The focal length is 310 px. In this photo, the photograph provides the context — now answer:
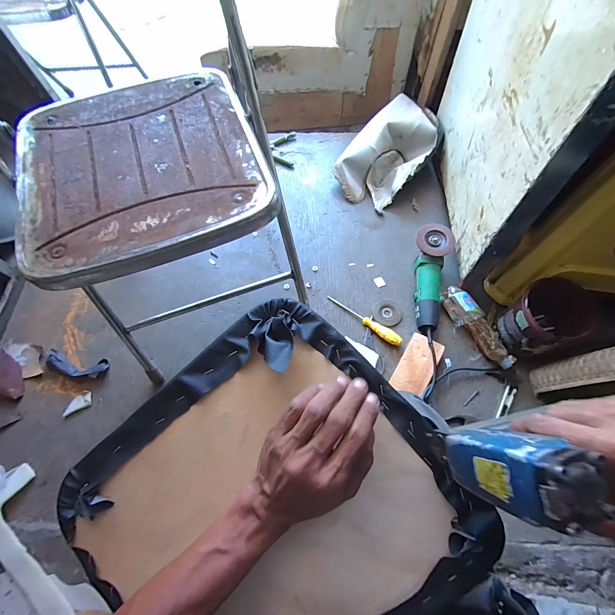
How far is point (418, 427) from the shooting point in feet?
1.03

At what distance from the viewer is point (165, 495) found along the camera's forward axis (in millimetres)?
314

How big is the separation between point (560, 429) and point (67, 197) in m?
0.64

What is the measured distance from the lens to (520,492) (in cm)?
18.9

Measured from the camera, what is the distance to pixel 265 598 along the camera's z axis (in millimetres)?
303

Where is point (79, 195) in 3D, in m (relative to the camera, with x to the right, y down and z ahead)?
(-0.337, -0.163, 0.463)

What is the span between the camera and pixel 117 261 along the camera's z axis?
408 millimetres

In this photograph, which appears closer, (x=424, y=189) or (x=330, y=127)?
(x=424, y=189)

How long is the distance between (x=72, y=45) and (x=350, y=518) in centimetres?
238.9

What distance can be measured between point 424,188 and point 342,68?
1.859ft

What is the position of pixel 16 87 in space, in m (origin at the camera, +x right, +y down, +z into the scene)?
(-0.918, -0.685, 1.008)

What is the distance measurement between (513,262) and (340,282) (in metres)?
0.41

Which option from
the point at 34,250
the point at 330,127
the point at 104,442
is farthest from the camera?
the point at 330,127

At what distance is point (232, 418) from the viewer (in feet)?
1.08

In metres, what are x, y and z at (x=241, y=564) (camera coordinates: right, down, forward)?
(-0.059, 0.230, 0.261)

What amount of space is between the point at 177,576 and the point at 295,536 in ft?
0.37

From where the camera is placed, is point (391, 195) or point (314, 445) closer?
point (314, 445)

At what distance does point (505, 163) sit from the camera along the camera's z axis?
61.1cm

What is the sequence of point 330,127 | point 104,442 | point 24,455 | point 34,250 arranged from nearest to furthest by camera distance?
point 104,442, point 34,250, point 24,455, point 330,127

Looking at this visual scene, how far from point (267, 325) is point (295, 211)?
0.72 meters

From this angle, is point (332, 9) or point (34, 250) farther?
point (332, 9)

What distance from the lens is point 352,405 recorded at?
0.27 meters

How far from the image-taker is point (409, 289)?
839mm
